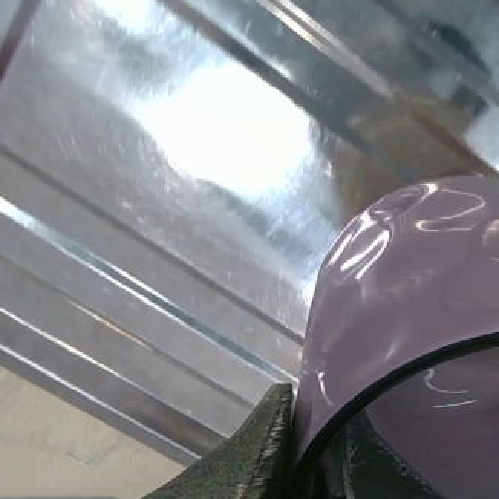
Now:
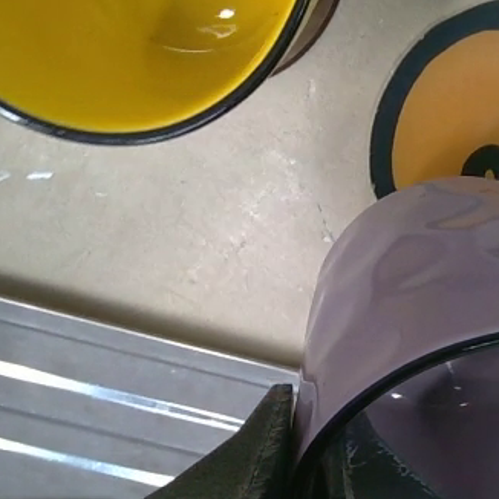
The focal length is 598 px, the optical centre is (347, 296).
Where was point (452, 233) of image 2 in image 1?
moved
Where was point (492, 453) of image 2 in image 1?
moved
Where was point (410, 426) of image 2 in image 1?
moved
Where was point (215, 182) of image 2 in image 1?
out of view
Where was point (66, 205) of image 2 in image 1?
out of view
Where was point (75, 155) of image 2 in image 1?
out of view
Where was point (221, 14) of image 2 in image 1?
out of view
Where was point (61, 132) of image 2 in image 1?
out of view
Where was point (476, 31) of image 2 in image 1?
out of view
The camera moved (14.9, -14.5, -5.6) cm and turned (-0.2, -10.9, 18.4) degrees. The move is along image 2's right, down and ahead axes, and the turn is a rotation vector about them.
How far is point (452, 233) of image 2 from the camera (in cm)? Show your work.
Match in image 1: it moved, so can't triangulate
Estimated depth ≈ 12.6 cm
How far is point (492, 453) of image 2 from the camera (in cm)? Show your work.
Match in image 1: it moved, so can't triangulate
Estimated depth ≈ 16.8 cm
